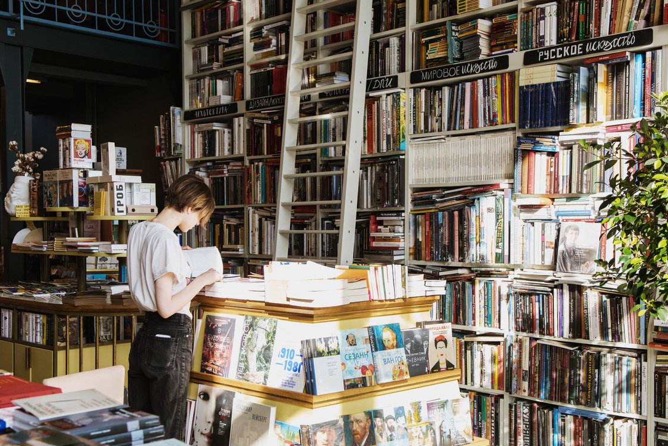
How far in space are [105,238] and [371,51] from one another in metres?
2.34

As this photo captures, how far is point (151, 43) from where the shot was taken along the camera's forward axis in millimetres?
6877

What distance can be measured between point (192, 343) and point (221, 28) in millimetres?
4073

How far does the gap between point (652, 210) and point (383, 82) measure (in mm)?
2797

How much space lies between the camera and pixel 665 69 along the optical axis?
3.66 meters

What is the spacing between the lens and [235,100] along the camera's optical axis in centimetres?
633

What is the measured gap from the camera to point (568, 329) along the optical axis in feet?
13.1

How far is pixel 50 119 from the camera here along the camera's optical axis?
9466 mm

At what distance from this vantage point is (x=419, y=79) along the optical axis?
4760 mm

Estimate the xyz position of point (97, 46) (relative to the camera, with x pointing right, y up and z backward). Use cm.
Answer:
(-217, 162, -661)

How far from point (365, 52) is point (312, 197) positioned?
1232 millimetres

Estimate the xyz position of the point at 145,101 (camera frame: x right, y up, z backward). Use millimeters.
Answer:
(-1992, 1288, -7595)

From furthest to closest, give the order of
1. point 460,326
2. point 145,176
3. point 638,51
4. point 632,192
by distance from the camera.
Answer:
point 145,176 > point 460,326 > point 638,51 > point 632,192

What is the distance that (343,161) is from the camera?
5442mm

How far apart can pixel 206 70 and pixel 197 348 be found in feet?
12.9

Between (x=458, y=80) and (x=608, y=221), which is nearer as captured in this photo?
(x=608, y=221)

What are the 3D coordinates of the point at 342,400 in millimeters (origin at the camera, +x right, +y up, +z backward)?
(35, -683, -2732)

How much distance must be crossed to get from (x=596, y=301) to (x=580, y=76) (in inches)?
49.6

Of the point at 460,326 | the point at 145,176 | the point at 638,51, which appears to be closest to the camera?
the point at 638,51

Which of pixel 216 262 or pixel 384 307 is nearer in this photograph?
pixel 384 307

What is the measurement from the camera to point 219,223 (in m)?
6.35

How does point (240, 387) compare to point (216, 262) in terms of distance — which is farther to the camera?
point (216, 262)

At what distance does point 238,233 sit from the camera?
20.2 feet
